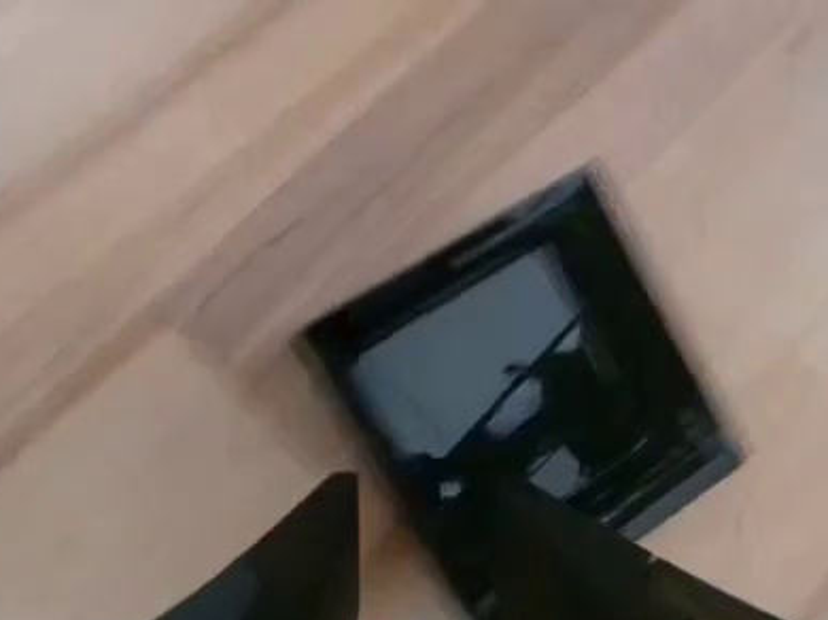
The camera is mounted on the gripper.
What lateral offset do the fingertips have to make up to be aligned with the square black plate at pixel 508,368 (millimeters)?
right 16mm
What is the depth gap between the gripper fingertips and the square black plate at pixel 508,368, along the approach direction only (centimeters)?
2.2cm
